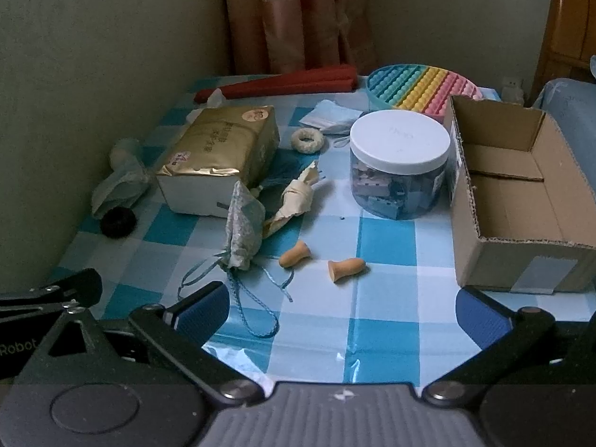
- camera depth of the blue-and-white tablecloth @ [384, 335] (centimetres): 25.1
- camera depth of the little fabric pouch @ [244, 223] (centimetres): 28.9
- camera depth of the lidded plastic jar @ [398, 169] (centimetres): 30.0
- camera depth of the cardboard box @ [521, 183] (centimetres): 37.3
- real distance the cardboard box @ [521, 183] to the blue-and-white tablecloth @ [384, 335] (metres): 0.246
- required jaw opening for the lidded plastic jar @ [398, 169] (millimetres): 86
